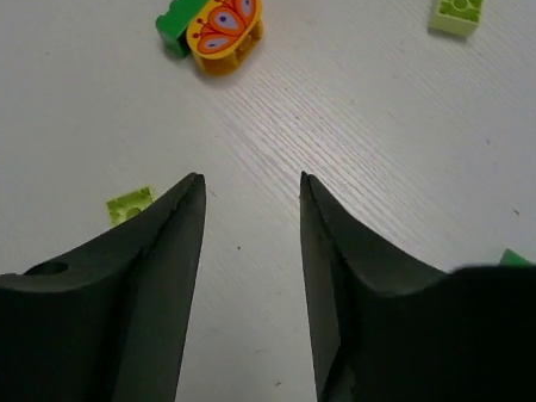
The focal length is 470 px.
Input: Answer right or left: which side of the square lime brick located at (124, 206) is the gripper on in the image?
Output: right
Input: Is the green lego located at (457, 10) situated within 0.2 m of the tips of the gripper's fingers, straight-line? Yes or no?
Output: No
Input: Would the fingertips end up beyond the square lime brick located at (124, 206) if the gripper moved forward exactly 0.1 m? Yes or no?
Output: Yes
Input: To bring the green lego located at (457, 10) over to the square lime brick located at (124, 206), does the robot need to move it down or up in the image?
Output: down
